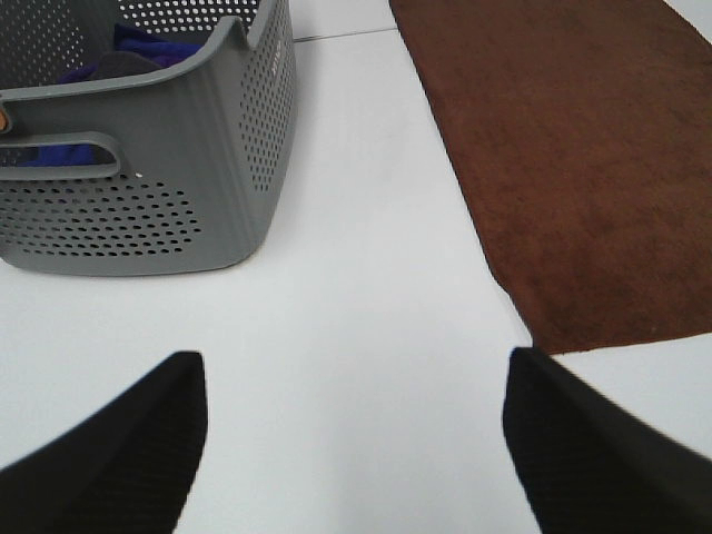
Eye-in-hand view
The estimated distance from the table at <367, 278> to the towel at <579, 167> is 23 centimeters.
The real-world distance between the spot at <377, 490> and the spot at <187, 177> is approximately 24 centimeters.
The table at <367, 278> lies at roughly 44 centimeters from the camera.
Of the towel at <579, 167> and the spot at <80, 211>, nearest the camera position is the spot at <80, 211>.
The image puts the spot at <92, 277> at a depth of 46 centimeters.
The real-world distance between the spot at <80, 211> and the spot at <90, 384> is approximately 12 centimeters.
